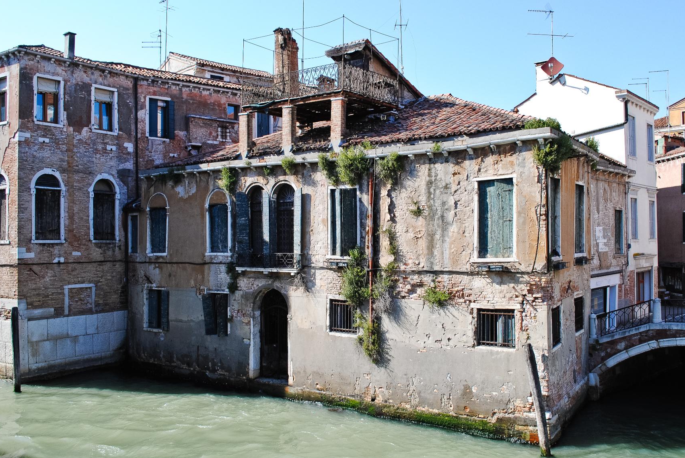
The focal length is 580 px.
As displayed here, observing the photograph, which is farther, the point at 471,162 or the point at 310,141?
the point at 310,141

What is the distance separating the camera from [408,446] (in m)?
11.2

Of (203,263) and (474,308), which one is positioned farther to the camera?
(203,263)

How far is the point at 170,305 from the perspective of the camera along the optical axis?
658 inches

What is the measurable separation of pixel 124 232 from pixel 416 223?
9.81 m

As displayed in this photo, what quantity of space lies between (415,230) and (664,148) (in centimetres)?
1633

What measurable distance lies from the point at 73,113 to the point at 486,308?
41.8 feet

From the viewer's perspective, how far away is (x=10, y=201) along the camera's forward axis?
16.0 meters

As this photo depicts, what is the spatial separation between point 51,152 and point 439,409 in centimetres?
1247

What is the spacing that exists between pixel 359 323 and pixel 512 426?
390 cm

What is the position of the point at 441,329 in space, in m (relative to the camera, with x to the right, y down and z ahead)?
(2.07, 2.11, 12.16)

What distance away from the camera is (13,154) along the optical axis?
15977 millimetres

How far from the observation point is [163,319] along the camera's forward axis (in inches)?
664

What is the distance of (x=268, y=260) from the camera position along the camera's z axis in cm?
1467

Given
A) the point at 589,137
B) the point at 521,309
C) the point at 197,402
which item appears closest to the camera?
the point at 521,309

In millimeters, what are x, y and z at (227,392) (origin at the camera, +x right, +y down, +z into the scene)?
(-2943, 4206, 15127)

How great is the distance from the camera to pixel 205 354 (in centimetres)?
1589

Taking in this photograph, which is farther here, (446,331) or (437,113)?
(437,113)

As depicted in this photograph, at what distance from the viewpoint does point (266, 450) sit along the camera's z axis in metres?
11.4

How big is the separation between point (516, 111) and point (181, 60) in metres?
14.2

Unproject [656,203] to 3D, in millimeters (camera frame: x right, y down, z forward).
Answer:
(11138, -908, 20293)

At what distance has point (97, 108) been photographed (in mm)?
17465

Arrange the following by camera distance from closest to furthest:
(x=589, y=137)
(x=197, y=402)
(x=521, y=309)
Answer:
(x=521, y=309) < (x=197, y=402) < (x=589, y=137)
